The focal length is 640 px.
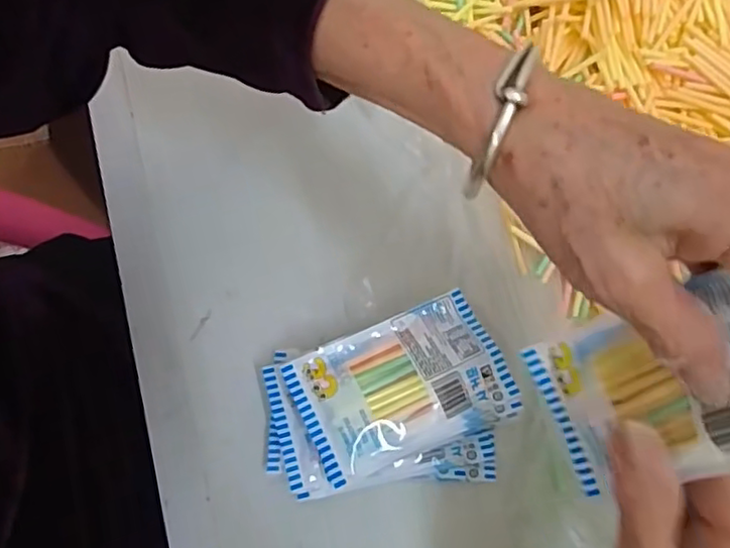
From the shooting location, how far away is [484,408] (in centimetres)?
32.4

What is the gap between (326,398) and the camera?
1.039 feet

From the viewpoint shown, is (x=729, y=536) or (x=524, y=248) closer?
(x=729, y=536)

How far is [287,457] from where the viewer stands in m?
0.333

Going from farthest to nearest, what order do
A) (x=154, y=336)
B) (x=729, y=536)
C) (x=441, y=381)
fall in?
(x=154, y=336), (x=441, y=381), (x=729, y=536)

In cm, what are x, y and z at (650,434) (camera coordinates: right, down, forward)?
(9.4, 5.3, 21.3)

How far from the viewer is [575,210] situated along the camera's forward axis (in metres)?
0.186

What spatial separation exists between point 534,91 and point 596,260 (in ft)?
0.177

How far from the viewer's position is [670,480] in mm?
212

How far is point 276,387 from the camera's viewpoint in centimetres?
34.1

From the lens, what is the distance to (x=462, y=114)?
202mm

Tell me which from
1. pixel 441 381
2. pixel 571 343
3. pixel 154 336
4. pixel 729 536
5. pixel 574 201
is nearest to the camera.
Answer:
pixel 574 201

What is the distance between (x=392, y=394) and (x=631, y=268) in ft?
0.520

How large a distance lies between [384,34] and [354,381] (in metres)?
0.171

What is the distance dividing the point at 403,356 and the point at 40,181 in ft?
1.776

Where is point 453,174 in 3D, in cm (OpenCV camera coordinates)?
(5.4, -6.1, 39.6)

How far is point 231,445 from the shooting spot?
34.6 cm

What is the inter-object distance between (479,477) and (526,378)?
2.29 inches

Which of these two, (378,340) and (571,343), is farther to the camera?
(378,340)

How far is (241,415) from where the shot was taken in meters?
0.352

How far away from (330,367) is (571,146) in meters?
0.179

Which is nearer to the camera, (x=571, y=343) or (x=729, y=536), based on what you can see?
(x=729, y=536)

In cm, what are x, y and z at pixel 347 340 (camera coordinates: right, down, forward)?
(-0.9, 3.4, 33.1)
